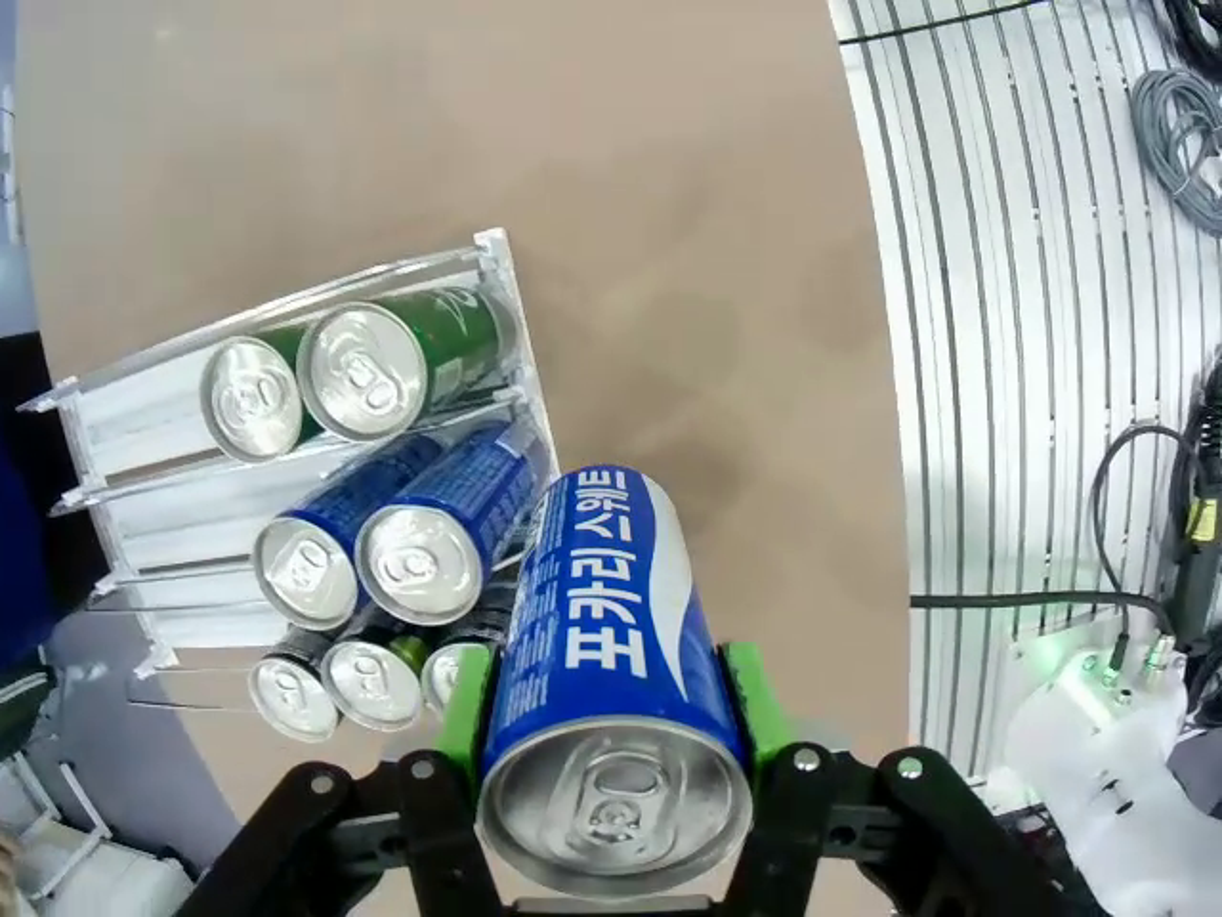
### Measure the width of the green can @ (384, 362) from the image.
The true width of the green can @ (384, 362) is 44 millimetres.

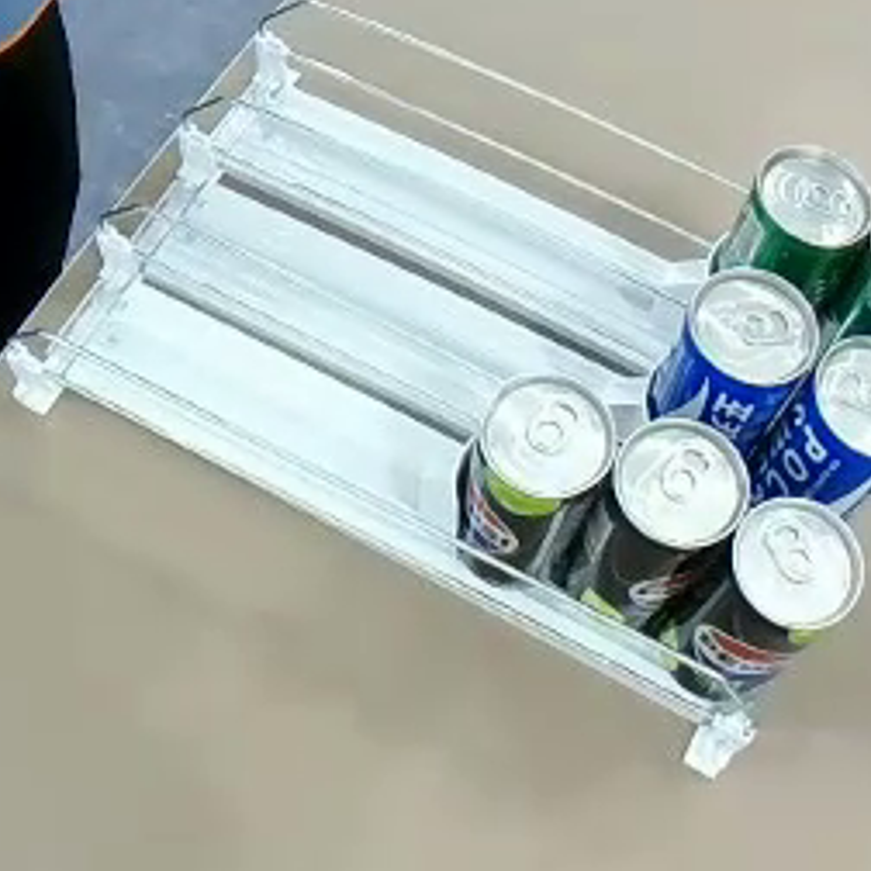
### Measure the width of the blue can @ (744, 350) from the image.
The true width of the blue can @ (744, 350) is 46 millimetres.

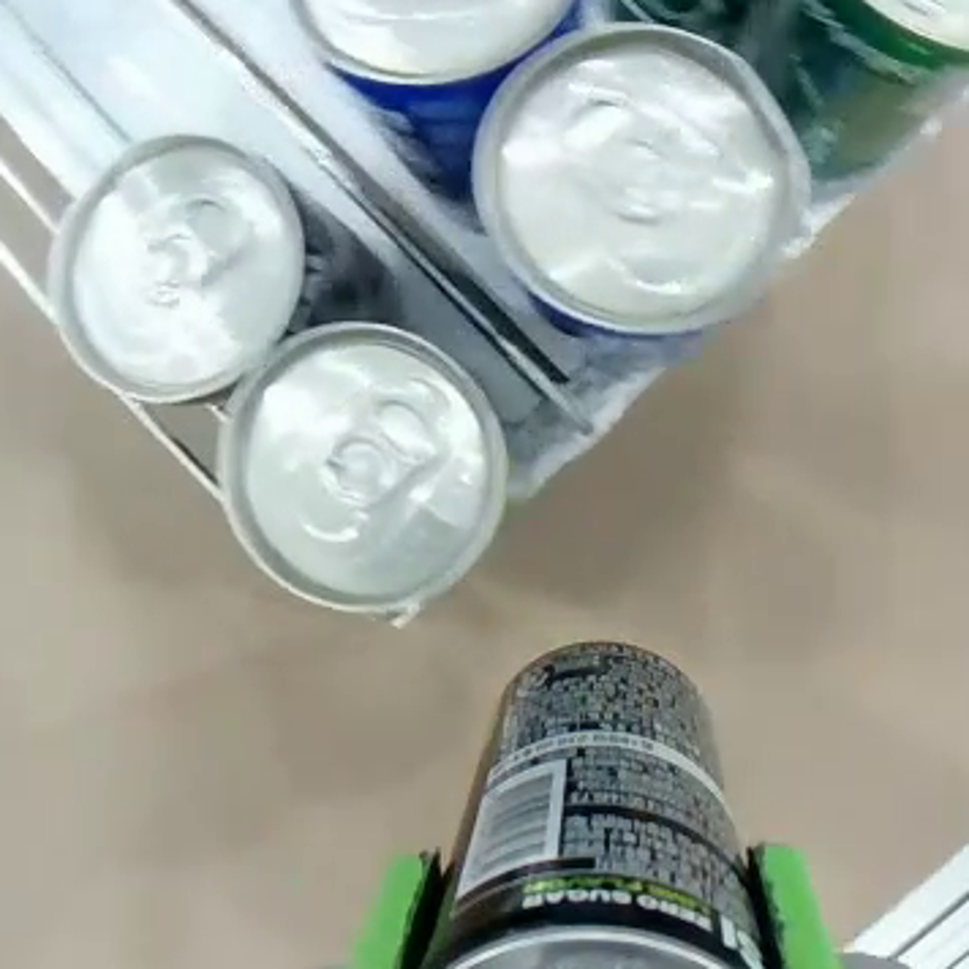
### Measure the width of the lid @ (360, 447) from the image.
The true width of the lid @ (360, 447) is 53 millimetres.

